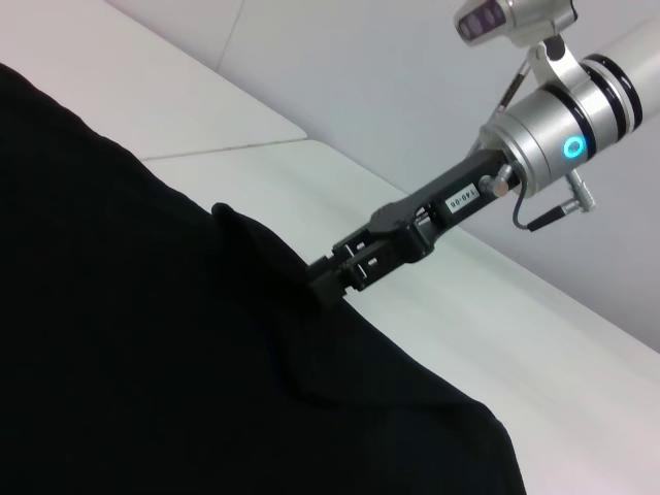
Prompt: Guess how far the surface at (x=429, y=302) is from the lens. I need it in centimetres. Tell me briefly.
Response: Around 58.3 cm.

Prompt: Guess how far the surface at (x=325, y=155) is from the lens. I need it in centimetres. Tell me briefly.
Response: Around 83.9 cm.

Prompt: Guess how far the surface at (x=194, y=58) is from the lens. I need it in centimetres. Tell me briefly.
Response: Around 93.6 cm.

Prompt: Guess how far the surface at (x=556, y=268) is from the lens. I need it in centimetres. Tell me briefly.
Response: Around 80.9 cm.

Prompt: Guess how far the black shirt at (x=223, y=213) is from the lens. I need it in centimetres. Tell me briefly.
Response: Around 46.7 cm.

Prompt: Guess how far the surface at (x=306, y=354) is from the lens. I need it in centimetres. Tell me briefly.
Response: Around 40.8 cm.

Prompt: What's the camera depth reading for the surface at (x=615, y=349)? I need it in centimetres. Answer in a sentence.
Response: The camera is 70.1 cm from the surface at (x=615, y=349).

